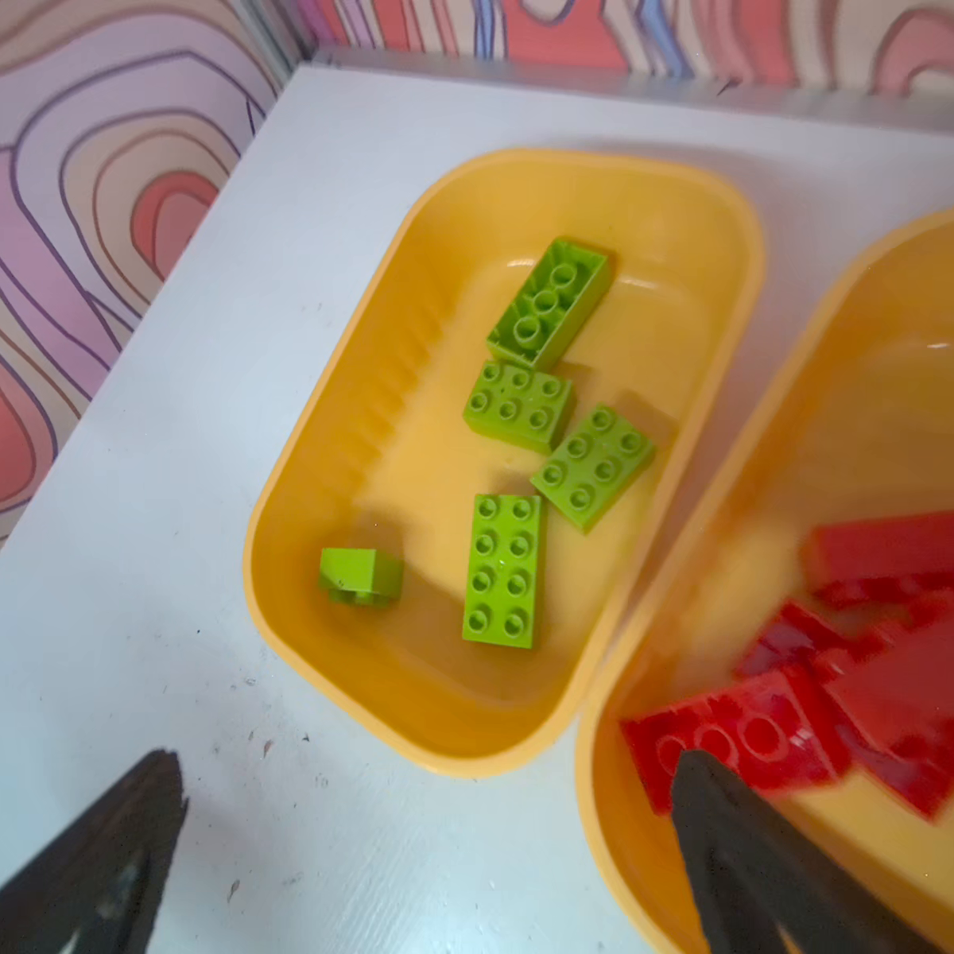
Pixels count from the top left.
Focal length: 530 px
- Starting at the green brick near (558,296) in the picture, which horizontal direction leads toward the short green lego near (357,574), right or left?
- Left
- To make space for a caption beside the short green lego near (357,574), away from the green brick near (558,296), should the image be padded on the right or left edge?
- Left
